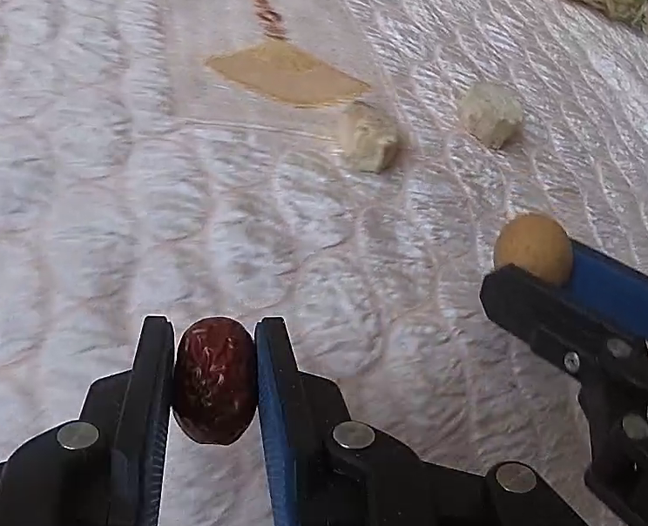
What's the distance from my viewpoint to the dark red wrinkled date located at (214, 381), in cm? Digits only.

10.7

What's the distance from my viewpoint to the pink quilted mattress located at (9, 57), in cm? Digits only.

18.4

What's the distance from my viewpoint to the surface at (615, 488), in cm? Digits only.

9.6

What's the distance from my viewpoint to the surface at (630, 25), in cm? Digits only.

42.3

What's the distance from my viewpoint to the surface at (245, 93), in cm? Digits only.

21.9

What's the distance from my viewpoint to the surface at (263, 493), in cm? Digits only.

15.0

